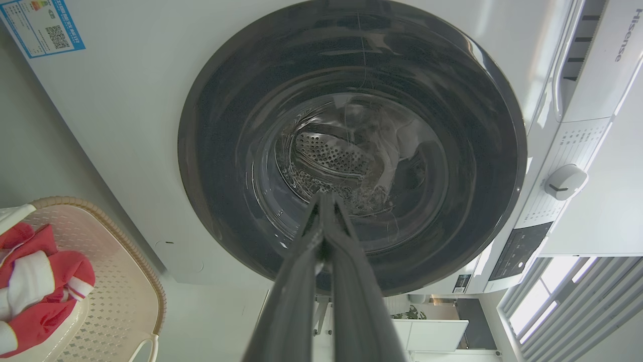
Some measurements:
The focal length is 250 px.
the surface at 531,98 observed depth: 28 centimetres
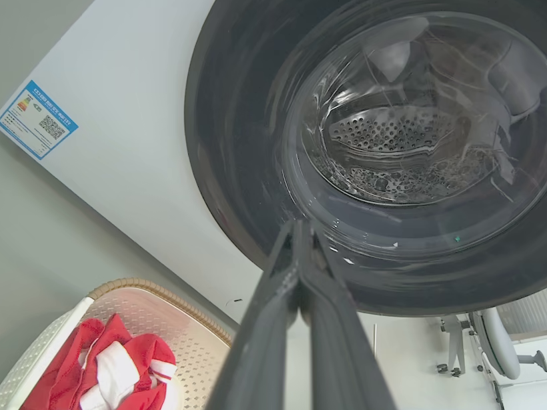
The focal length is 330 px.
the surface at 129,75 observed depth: 38 centimetres
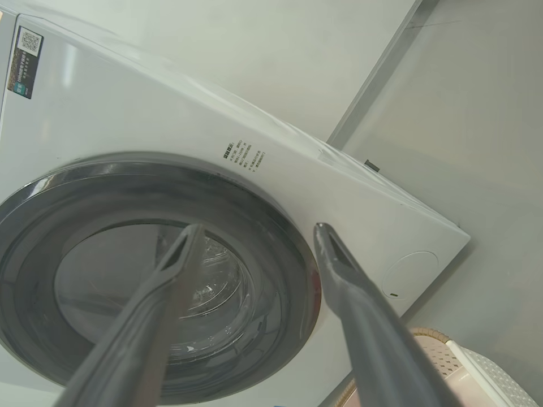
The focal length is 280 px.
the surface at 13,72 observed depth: 29 centimetres
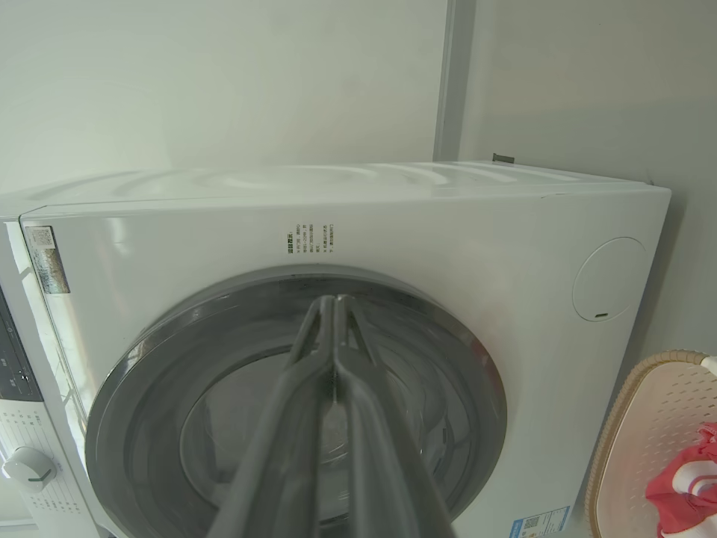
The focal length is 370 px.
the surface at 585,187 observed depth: 45 centimetres
